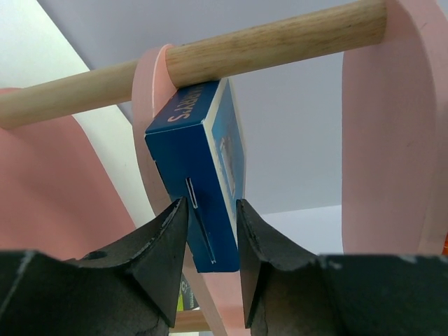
L/R of the wooden post located at x=245, y=49 w.r.t. gripper = right
the wooden post located at x=245, y=49 depth along approach from fingertips = 10.5 cm
